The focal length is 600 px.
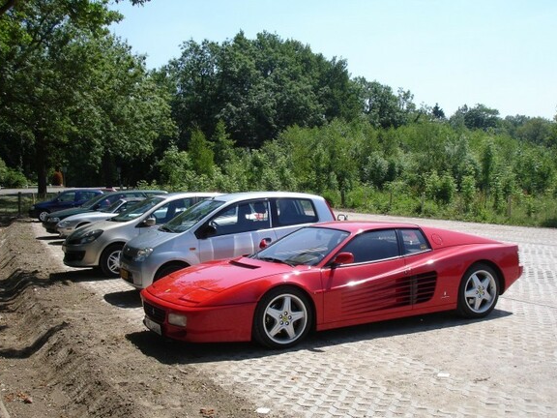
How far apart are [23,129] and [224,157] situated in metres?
22.1

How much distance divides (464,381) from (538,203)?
76.7 feet

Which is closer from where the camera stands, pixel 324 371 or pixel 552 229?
pixel 324 371

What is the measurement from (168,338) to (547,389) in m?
3.87

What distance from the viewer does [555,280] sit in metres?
11.1

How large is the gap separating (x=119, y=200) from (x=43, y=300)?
839cm

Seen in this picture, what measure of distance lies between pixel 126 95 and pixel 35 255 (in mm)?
21213

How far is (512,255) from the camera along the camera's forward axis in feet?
26.9

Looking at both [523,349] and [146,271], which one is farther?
[146,271]

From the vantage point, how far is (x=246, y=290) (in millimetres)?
6429

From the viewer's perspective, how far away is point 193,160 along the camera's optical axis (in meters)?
41.8

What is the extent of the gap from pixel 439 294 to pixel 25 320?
635 centimetres

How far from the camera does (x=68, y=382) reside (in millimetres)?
6176

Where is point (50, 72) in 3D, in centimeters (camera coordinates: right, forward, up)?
(-1029, 2687, 618)

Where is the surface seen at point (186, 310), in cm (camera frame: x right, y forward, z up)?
(-97, 627, -106)

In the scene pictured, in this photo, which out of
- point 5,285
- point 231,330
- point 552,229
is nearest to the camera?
point 231,330

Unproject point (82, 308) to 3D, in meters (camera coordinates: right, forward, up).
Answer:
(-3.05, 9.27, -1.54)

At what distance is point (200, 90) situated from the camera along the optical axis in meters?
76.4

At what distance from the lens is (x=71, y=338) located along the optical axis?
742 centimetres

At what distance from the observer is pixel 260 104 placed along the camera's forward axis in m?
74.1

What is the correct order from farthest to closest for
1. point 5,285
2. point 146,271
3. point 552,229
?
point 552,229 → point 5,285 → point 146,271

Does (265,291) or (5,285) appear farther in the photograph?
(5,285)

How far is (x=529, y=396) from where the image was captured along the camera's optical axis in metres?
5.13
